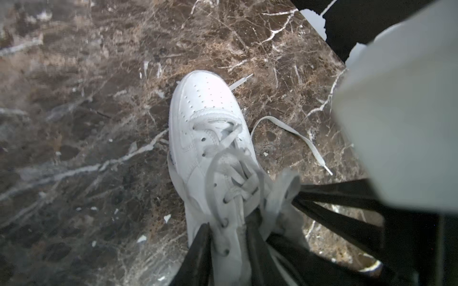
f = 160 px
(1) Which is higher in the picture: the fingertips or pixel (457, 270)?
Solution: the fingertips
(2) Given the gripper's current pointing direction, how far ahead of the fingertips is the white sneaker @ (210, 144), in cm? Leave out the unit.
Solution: 5.2
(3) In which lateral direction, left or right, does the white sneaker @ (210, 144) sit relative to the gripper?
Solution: left
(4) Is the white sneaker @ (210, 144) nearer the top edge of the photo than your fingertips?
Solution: yes
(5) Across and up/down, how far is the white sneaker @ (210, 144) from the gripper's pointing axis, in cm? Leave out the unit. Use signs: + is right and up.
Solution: [-1.2, 2.5]
